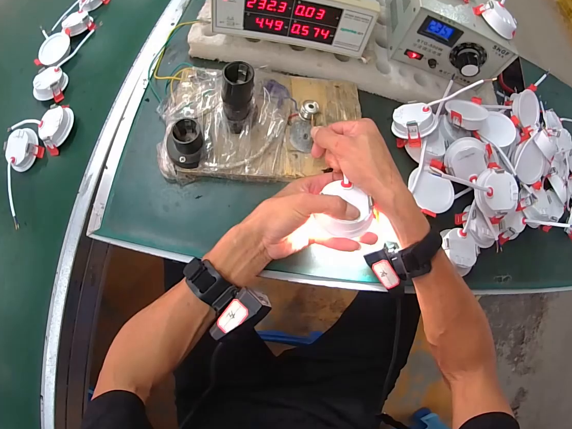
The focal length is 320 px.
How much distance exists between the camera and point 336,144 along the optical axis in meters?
0.349

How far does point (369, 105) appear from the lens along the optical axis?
1.529 feet

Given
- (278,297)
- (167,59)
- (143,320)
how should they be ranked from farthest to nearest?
(278,297) > (167,59) > (143,320)

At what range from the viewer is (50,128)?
382mm

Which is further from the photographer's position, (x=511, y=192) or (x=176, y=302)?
(x=511, y=192)

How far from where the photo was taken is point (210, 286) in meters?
0.319

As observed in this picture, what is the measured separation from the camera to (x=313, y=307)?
3.745 ft

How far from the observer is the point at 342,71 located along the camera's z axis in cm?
43.5

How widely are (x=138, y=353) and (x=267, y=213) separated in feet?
0.701

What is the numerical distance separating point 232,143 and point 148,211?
141mm

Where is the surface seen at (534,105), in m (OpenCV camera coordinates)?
(0.449, -0.176, 0.412)

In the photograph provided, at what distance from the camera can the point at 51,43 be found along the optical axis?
42.7 centimetres

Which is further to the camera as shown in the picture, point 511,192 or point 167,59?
point 167,59

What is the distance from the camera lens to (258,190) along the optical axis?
416mm

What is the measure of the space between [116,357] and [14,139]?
1.271ft

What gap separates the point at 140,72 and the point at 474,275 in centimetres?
62.1

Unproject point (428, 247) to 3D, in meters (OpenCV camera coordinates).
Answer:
(0.152, 0.039, 0.314)

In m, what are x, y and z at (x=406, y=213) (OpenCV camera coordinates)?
(0.128, 0.001, 0.321)

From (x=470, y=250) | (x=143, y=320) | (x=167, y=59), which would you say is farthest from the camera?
(x=167, y=59)

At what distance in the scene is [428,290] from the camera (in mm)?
324

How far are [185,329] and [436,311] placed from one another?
0.277m

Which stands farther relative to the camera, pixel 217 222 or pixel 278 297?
pixel 278 297

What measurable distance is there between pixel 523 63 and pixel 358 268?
689mm
